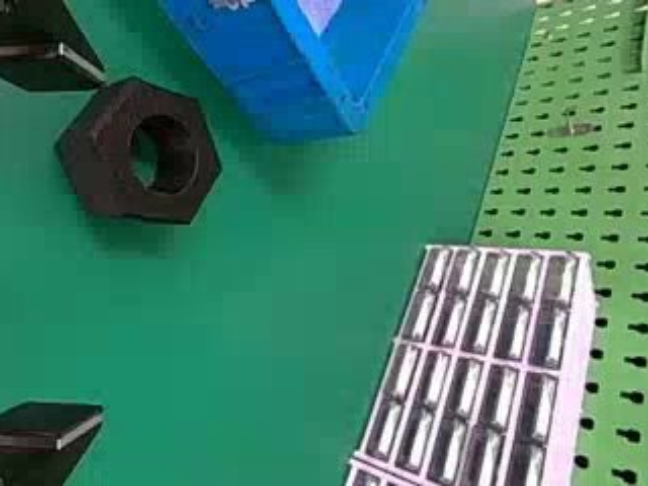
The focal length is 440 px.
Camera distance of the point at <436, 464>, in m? 0.507 m.
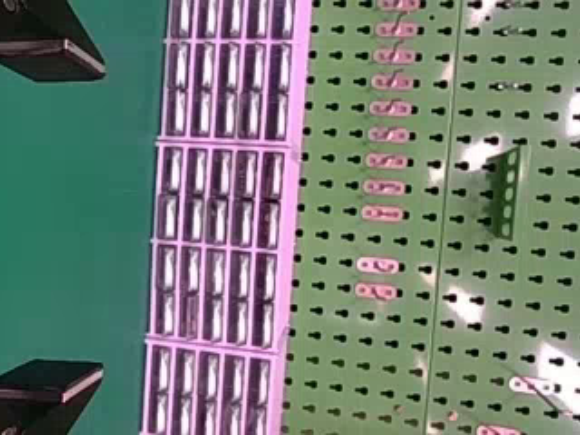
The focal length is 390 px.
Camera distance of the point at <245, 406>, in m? 0.624 m.
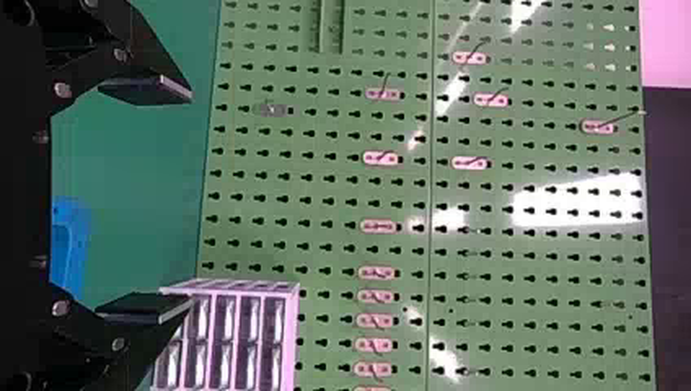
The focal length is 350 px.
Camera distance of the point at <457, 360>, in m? 0.740 m.
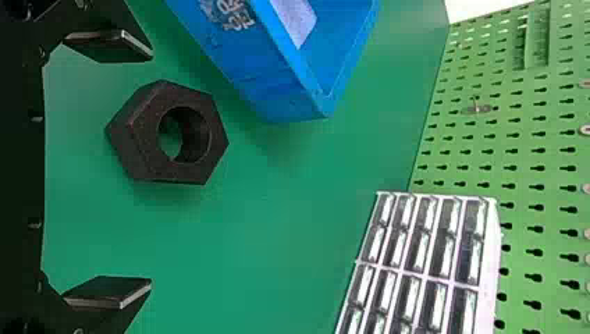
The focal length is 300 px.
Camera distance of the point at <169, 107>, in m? 0.250 m.
